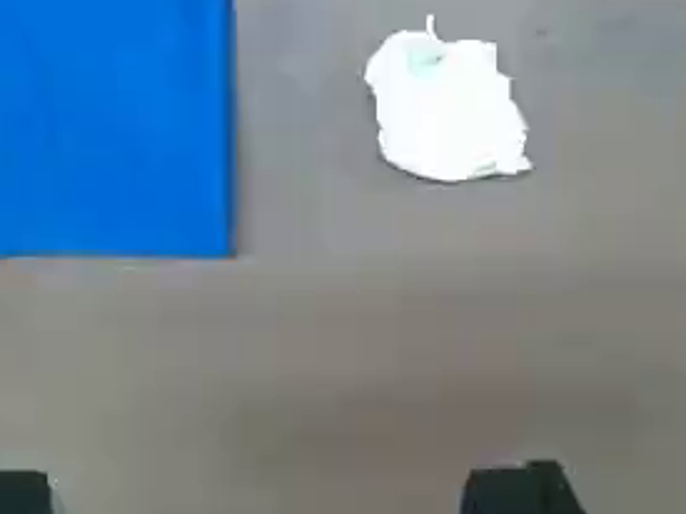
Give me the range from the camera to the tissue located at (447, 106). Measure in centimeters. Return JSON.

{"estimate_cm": 58.0}

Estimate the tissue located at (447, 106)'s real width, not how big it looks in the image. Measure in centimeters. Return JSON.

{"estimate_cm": 8.2}

